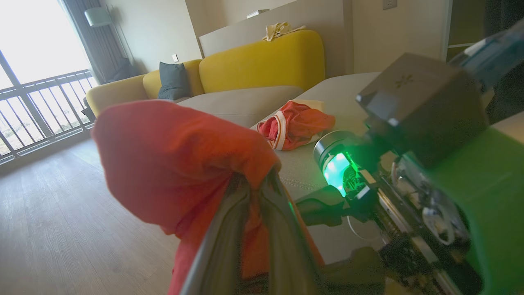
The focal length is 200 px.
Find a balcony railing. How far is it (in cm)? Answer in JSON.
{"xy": [42, 107], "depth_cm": 256.5}
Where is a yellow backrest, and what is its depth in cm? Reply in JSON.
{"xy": [283, 62], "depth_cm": 137.9}
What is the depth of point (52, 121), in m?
2.653
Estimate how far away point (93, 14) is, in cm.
254.3
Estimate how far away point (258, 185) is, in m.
0.083
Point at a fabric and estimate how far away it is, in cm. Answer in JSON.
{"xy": [292, 128], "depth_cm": 50.2}
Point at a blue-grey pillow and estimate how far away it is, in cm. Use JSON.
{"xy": [175, 89], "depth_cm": 192.7}
